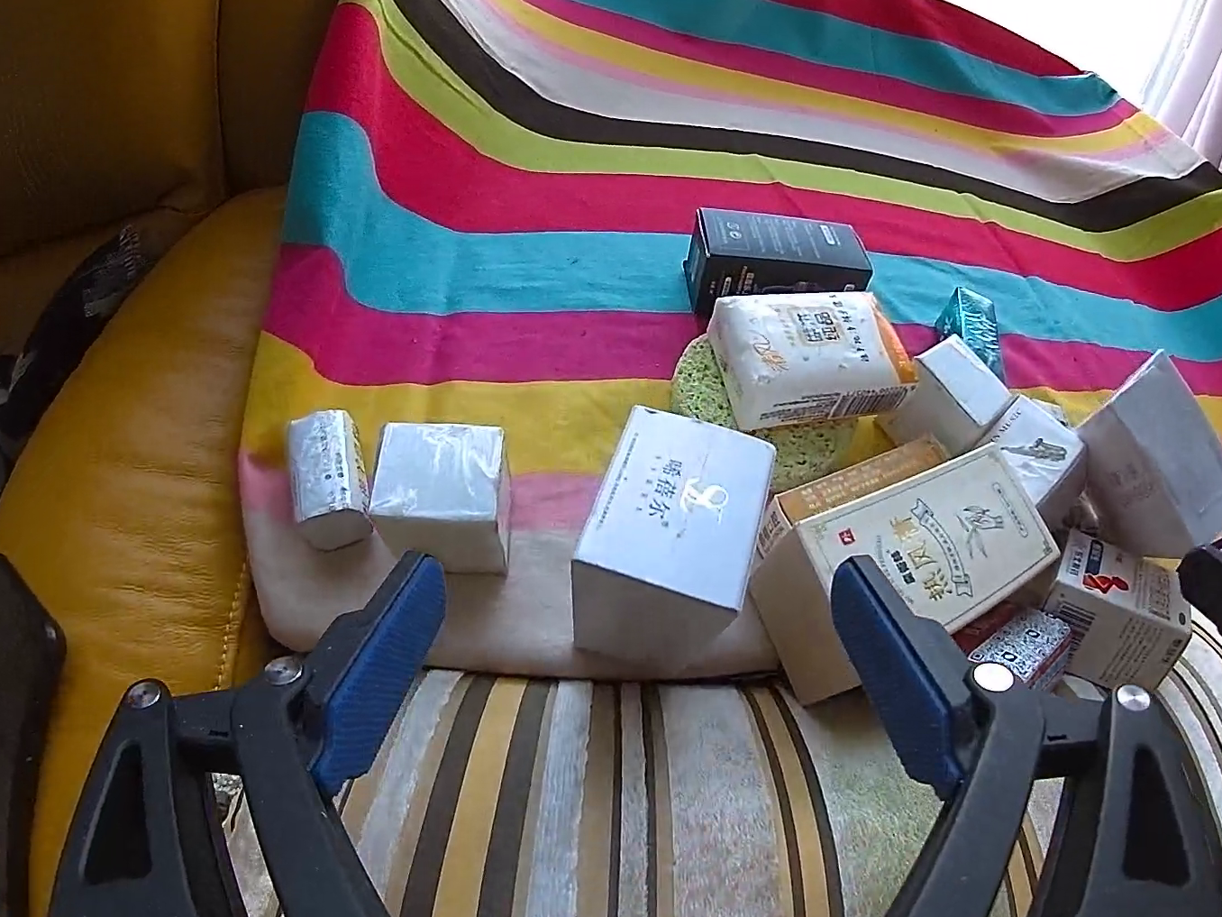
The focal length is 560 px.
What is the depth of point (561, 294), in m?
0.266
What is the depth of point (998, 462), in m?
0.170
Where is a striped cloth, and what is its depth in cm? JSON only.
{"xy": [528, 105], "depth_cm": 35.1}
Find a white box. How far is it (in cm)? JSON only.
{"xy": [663, 553], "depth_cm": 10.8}
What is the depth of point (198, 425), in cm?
18.2
